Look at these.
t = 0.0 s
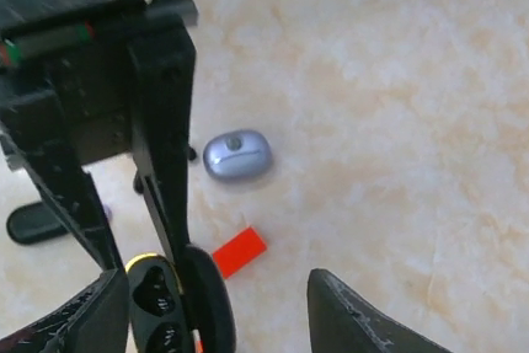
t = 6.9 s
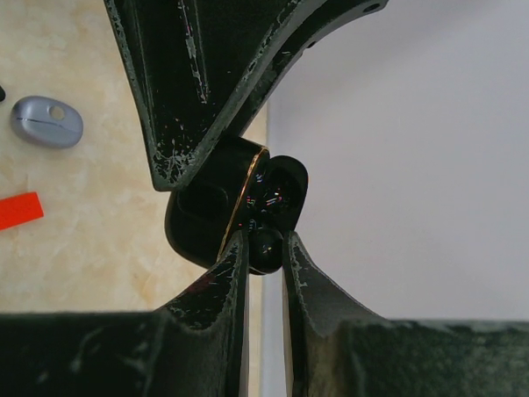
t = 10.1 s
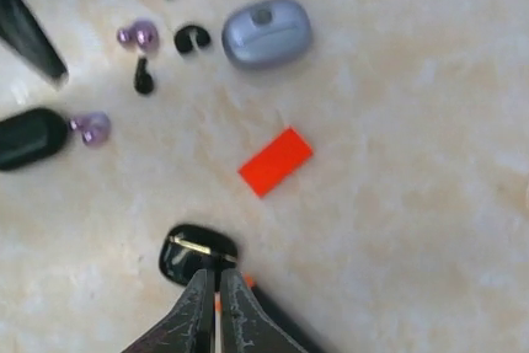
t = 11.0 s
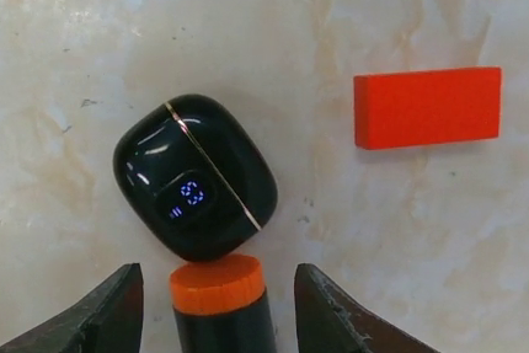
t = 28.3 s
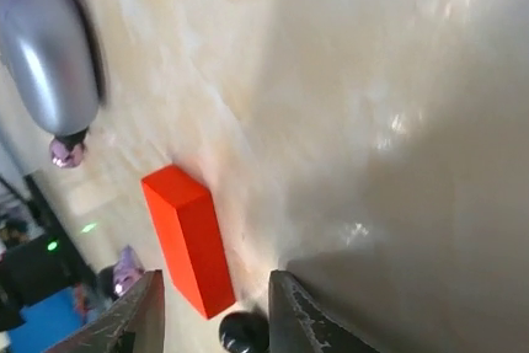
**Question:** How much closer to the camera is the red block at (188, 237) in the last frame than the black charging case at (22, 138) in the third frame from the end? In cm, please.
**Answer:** 21.2

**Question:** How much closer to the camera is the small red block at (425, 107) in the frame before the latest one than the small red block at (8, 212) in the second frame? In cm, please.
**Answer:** 15.3

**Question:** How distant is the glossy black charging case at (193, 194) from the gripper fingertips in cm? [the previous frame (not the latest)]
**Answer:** 3.3

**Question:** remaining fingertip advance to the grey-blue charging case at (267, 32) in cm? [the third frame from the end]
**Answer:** 24.9

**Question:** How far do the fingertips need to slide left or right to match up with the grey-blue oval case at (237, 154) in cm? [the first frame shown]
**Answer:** right by 0.9

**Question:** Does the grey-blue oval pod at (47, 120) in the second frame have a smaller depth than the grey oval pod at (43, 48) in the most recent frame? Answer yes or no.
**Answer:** no

